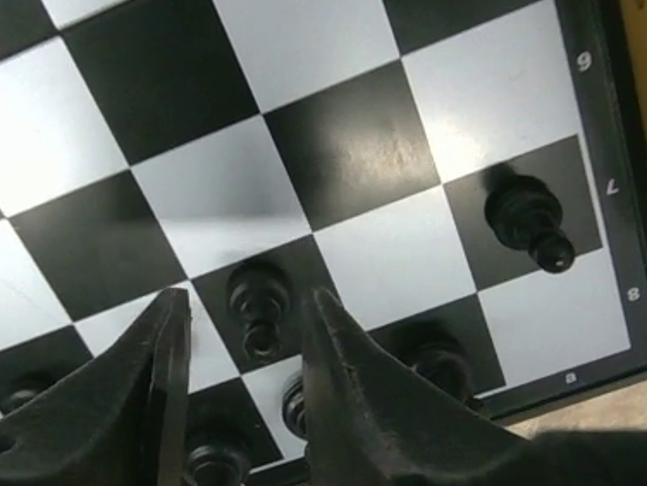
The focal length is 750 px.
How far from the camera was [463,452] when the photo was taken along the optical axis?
0.072 meters

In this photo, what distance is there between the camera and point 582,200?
0.179 metres

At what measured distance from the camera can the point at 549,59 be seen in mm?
162

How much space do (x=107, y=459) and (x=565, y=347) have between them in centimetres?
15.4

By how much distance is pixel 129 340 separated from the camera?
0.360 feet

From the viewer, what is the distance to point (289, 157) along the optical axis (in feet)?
0.544

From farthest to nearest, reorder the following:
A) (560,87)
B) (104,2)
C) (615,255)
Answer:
(615,255)
(560,87)
(104,2)

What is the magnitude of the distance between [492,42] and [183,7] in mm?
65

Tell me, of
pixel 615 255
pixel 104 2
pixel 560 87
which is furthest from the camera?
pixel 615 255

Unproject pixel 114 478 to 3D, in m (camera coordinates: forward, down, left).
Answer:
(0.071, 0.023, 0.020)

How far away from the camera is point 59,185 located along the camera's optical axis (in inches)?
6.39

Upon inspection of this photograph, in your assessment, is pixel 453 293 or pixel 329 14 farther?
pixel 453 293

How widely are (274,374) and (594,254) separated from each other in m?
0.084

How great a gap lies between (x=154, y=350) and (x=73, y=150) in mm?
72

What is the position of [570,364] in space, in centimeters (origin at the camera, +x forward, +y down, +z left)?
(20.2, 3.2, -6.4)

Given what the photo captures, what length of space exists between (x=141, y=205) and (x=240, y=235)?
0.077 feet

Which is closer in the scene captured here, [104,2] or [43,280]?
[104,2]

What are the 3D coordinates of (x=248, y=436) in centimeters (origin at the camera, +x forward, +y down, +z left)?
(20.3, 5.2, 2.1)

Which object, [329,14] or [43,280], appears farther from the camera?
[43,280]

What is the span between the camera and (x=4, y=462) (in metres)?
0.064

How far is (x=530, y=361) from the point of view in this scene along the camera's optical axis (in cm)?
20.0

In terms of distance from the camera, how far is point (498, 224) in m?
0.175

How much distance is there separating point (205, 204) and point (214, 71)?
0.031m
